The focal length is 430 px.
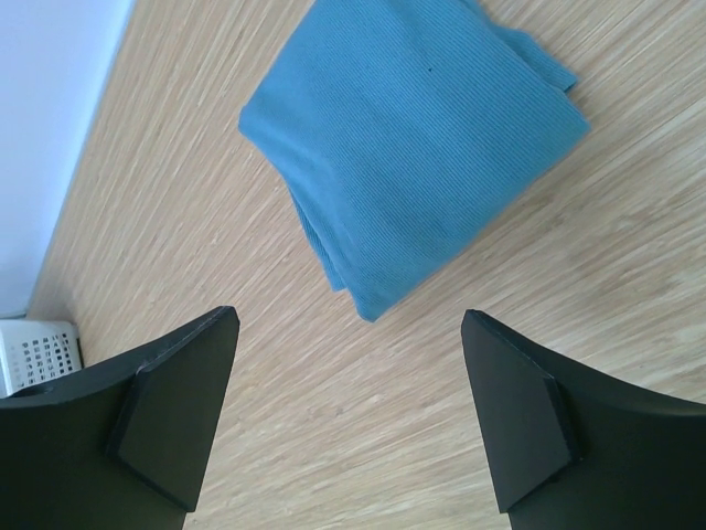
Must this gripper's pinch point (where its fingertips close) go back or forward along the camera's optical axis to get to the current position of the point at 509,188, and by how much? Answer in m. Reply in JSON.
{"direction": "forward", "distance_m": 0.058}

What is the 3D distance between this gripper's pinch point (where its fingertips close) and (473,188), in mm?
103

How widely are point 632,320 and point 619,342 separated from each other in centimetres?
1.3

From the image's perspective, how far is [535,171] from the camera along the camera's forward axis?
0.202 metres

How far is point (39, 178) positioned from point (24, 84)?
16.6 cm

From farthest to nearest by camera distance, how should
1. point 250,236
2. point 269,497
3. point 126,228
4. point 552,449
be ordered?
point 126,228, point 269,497, point 250,236, point 552,449

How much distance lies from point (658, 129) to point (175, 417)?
217 mm

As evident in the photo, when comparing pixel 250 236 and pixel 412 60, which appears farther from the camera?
pixel 250 236

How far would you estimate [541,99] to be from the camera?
0.626ft

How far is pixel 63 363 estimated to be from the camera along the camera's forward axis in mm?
655

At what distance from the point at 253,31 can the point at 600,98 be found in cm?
26.1

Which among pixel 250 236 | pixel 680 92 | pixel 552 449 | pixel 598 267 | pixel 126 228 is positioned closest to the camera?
pixel 552 449

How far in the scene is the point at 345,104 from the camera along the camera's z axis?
0.239 metres

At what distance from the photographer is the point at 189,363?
109mm

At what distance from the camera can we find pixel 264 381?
0.390 metres

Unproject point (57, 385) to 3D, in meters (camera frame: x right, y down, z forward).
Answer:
(-0.055, 0.022, 0.079)

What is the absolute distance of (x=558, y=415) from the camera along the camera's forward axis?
0.264 ft

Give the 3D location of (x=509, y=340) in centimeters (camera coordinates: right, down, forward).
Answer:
(4.0, 2.0, 11.1)

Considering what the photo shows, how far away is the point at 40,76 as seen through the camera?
482 millimetres

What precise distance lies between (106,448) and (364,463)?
0.933ft

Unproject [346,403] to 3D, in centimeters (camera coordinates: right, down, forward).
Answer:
(-0.6, 10.6, 33.0)

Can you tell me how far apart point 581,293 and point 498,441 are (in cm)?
13.0

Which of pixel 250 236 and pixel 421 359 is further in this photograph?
pixel 250 236

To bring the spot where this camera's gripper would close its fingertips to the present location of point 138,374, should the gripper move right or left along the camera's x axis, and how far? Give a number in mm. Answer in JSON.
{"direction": "left", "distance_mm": 41}

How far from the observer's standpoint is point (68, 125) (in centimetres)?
55.2

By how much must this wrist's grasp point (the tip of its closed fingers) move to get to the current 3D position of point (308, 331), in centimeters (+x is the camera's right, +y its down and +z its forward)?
(-3.4, 3.6, 19.6)

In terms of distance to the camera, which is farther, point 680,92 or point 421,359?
point 421,359
